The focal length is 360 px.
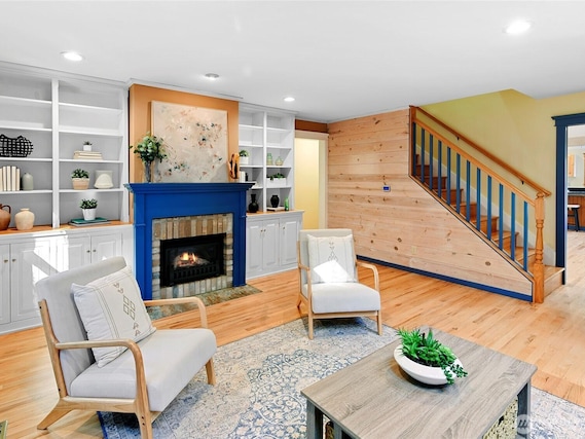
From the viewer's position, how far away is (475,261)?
476 centimetres

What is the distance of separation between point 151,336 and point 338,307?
5.30 ft

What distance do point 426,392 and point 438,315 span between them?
227cm

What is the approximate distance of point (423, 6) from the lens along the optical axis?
2.35 metres

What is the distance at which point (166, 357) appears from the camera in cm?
197

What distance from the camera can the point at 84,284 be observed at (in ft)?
6.80

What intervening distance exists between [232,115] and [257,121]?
0.83 m

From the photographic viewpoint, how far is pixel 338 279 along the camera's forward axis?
354 cm

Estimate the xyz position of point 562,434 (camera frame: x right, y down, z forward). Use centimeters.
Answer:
(149, 119, 203)

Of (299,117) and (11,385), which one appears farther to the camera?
(299,117)

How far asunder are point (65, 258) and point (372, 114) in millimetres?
4832

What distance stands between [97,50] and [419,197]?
4398 millimetres

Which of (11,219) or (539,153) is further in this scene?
(539,153)

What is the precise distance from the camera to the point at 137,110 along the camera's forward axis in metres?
3.95

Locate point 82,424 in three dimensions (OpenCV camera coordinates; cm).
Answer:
(-122, 119, 203)

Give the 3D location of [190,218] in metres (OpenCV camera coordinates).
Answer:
(-1.23, -0.01, 4.27)

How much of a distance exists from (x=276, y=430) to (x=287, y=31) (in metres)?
2.70

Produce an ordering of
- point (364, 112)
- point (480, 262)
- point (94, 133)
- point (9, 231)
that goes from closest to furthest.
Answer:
point (9, 231), point (94, 133), point (480, 262), point (364, 112)

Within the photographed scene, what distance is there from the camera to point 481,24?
2616 millimetres

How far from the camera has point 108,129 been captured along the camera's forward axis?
4.17 meters

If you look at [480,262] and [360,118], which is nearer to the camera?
[480,262]

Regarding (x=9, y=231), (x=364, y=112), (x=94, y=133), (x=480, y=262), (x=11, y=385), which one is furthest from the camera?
(x=364, y=112)

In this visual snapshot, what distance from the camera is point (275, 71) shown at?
3.67 metres
